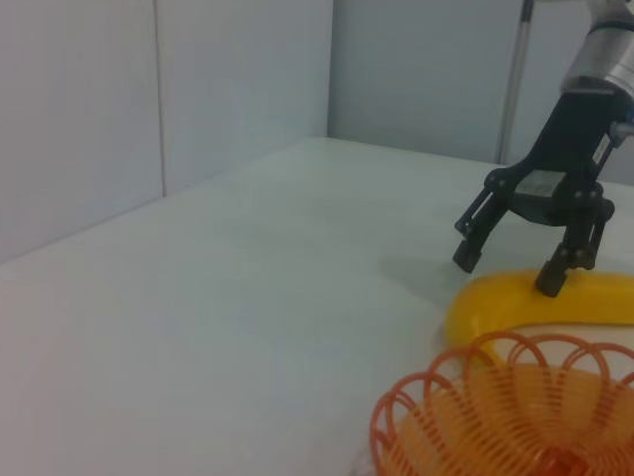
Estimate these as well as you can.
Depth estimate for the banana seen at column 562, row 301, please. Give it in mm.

466 millimeters

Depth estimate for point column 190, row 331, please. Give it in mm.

444 millimeters

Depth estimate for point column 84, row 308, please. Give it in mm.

466 millimeters

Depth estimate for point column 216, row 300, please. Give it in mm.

487 millimeters

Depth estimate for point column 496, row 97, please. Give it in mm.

883 millimeters

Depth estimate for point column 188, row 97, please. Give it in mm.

677 millimeters

